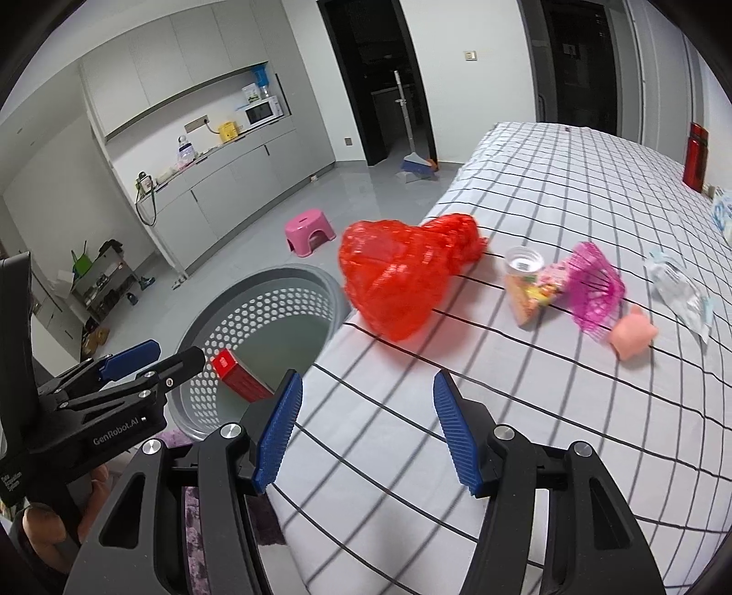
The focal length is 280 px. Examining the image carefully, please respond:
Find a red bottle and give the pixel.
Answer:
(696, 156)

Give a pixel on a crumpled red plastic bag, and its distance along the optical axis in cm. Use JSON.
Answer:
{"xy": [398, 275], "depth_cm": 18.8}

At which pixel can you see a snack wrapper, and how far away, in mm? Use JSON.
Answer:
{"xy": [531, 289], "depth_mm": 207}

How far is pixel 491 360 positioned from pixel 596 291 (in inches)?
5.09

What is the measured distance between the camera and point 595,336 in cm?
17.3

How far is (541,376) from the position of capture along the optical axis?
0.169 m

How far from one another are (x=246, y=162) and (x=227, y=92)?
0.868 m

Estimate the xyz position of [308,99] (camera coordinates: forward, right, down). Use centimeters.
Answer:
(230.3, -62.3, -225.3)

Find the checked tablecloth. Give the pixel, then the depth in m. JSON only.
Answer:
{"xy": [572, 412], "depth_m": 0.144}

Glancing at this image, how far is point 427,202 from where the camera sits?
6.157 feet

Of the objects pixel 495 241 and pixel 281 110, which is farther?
pixel 281 110

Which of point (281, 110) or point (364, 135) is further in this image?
point (364, 135)

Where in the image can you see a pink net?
[595,289]

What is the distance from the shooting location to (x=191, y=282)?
2.018 m

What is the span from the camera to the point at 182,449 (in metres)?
0.069

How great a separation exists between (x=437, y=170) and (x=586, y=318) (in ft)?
8.088

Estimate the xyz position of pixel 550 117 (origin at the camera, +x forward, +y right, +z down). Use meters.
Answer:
(2.075, 2.062, -2.196)

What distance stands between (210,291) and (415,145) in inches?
97.51

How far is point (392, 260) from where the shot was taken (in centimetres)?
19.2

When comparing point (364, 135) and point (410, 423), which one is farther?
point (364, 135)

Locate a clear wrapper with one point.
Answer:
(682, 289)

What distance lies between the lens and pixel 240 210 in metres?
2.283

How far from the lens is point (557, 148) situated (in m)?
0.453
